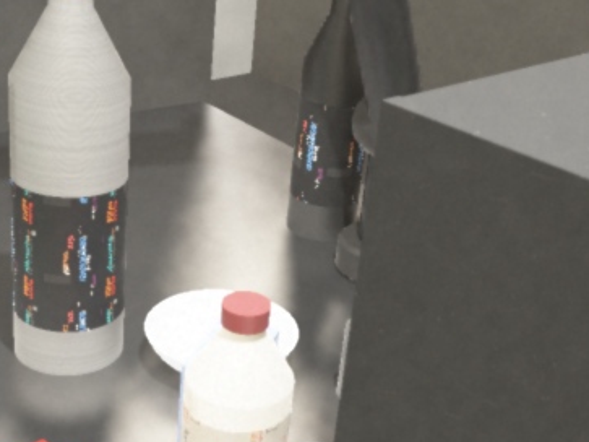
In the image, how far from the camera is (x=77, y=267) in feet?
2.51

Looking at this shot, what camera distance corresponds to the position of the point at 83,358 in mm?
801

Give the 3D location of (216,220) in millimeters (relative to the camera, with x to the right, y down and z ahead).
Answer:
(-85, -1, 1094)

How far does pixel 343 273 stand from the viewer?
3.288ft

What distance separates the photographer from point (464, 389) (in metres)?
0.38

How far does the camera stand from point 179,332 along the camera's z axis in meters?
0.86

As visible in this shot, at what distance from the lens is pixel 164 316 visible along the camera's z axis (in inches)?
33.62

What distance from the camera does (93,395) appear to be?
0.78 metres

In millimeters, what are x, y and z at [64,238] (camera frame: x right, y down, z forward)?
(-172, 13, 752)

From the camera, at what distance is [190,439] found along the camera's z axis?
61.0 centimetres

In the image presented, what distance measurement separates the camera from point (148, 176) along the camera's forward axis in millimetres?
1185
